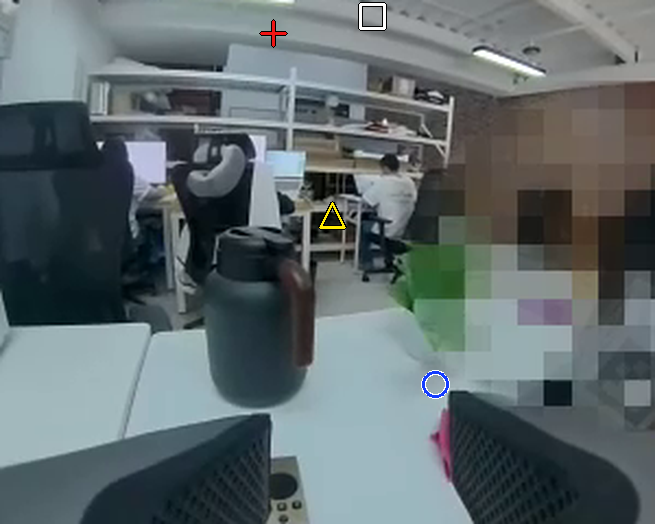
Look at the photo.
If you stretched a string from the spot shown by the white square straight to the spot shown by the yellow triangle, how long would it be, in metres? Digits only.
2.18
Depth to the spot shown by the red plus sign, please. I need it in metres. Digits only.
2.95
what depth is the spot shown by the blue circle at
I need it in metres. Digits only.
0.47
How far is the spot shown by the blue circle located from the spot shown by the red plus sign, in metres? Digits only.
3.62
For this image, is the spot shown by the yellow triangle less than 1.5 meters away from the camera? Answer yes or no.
no
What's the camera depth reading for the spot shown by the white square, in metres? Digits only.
2.87
